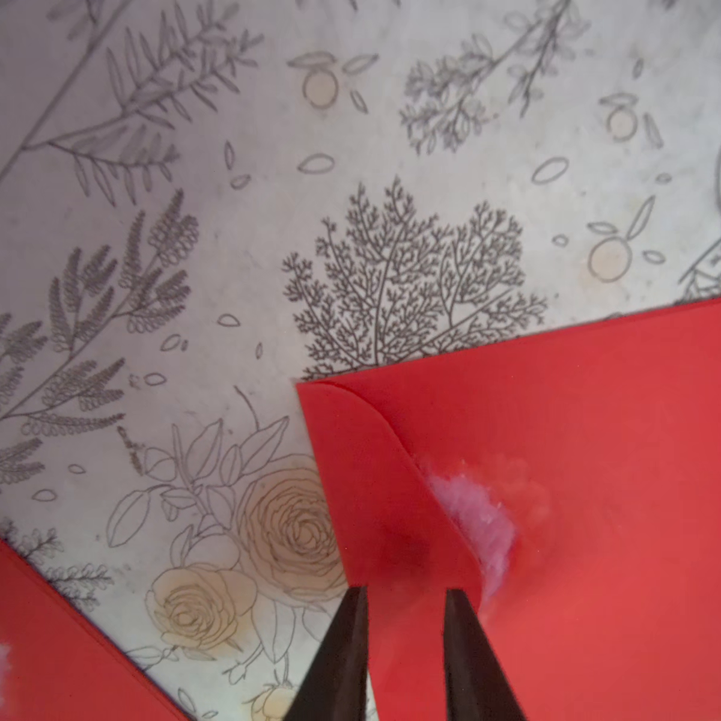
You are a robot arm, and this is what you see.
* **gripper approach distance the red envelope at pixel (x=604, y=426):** 2cm
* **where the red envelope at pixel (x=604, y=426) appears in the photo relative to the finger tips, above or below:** above
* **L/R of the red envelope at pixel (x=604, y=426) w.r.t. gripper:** right
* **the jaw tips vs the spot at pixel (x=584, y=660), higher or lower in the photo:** higher
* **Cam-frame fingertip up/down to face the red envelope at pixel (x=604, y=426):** up
